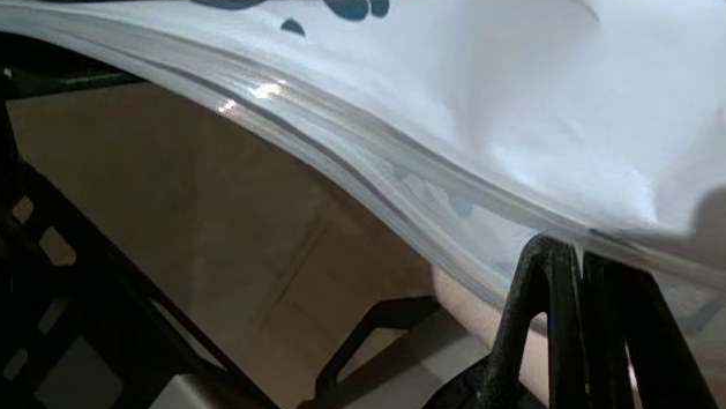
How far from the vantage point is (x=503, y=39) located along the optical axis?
12.2cm

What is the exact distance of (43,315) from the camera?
0.52 meters

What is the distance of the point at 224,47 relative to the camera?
125 millimetres

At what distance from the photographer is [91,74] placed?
0.15 m

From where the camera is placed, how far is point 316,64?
0.12 metres

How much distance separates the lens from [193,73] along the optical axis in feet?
0.42

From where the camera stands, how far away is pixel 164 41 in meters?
0.13

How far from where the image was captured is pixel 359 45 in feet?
0.40
